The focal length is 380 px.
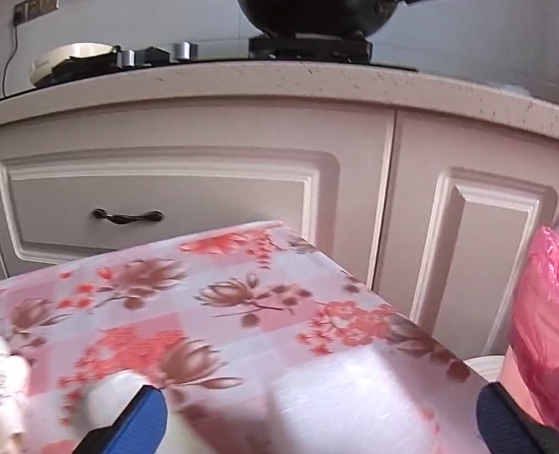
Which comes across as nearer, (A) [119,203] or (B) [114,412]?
(B) [114,412]

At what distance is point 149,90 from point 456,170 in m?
0.391

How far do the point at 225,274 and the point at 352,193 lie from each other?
0.195 m

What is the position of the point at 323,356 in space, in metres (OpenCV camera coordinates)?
(0.031, 0.091, 0.255)

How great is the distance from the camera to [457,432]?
0.606 feet

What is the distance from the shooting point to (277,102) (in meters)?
0.434

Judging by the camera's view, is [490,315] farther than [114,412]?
Yes

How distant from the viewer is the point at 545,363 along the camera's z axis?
0.621 ft

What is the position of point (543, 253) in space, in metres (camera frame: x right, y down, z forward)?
(0.198, 0.014, 0.236)

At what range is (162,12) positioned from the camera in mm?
941

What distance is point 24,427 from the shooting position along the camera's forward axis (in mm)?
178

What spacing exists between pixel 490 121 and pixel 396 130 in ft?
0.372

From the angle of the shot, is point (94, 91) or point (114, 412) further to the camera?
point (94, 91)

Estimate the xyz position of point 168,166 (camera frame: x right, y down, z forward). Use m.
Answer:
(-0.153, -0.086, 0.502)

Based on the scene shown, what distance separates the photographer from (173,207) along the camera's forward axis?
521 millimetres

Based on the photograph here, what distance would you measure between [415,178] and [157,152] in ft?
1.107

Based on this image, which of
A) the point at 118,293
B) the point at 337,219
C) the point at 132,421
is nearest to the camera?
the point at 132,421

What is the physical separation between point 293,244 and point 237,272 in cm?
8.8

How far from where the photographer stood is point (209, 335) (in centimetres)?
27.5

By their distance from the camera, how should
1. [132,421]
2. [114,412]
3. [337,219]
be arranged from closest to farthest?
[132,421], [114,412], [337,219]

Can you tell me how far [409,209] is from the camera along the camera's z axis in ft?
1.496

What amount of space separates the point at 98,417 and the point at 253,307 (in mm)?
163

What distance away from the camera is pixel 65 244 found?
0.591 metres
